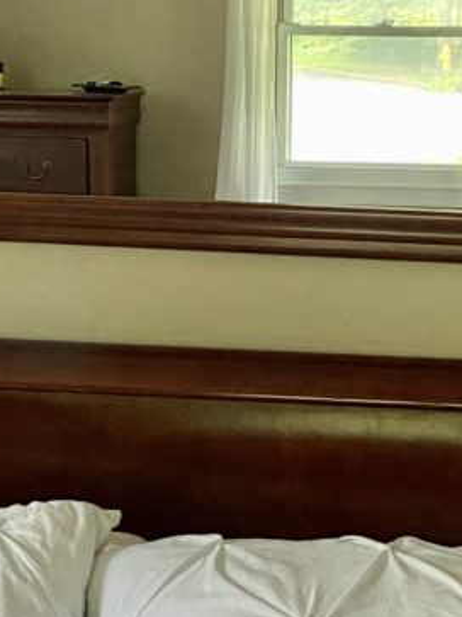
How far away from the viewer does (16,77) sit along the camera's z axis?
200 cm

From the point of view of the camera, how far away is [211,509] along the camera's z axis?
1.97m

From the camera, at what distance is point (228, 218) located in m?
1.99

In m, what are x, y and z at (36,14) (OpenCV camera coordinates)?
(-0.29, -0.43, 1.98)

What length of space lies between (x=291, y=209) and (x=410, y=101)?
0.75 ft

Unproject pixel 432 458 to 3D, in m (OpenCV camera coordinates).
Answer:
(0.28, 0.21, 1.92)

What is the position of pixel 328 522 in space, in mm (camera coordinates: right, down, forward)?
(137, 299, 1951)

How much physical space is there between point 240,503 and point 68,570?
0.30m

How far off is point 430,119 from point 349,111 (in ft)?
0.38

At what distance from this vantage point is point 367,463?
6.33ft

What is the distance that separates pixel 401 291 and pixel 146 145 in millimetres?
427

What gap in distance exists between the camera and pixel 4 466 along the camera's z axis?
2.00 meters

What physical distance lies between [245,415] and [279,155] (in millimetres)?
375

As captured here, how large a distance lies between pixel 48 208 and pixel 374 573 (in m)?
0.73

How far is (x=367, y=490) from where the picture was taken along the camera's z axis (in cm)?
194

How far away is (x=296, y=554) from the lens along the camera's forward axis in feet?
5.71

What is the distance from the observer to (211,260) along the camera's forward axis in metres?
2.02

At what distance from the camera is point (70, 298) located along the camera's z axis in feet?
6.75
